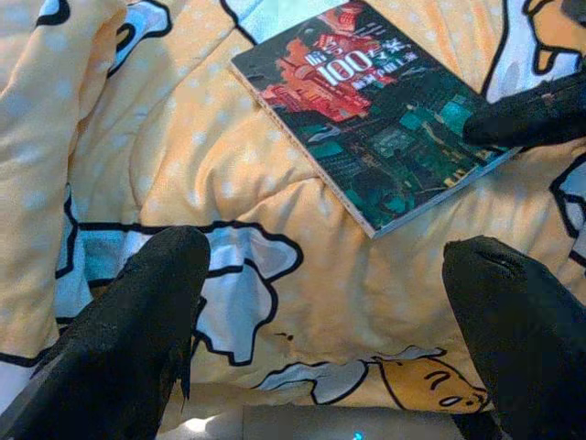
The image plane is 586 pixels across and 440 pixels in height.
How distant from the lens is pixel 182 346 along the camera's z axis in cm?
8.4

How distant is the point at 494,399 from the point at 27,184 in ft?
0.802

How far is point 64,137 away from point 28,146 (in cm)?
2.1

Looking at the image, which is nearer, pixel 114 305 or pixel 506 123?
pixel 114 305

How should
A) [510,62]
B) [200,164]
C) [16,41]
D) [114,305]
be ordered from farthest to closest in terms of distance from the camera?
[510,62] > [200,164] > [16,41] > [114,305]

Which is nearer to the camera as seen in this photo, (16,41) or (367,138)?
(16,41)

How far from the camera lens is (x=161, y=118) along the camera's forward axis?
29.7cm

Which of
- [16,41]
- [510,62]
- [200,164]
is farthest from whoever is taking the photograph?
[510,62]

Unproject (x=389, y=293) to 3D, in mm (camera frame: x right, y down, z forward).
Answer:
(77, 59, 311)

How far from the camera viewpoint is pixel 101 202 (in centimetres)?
28.0

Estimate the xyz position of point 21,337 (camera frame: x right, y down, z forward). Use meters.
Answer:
(-0.163, 0.068, 0.221)

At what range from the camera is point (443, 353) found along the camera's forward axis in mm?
461

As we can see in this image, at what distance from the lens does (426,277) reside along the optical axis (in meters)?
0.295

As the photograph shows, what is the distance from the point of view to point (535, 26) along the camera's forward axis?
329mm

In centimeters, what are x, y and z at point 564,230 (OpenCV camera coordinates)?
(19.6, 0.6, 27.4)

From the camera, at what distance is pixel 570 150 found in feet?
0.904

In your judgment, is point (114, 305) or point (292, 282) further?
point (292, 282)

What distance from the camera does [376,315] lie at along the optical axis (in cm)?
33.4

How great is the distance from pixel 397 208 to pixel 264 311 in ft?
0.489

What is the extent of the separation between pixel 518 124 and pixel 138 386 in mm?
247

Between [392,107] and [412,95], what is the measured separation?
0.021 m

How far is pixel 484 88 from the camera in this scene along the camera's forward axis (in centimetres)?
30.5

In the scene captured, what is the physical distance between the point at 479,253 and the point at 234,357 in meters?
0.294
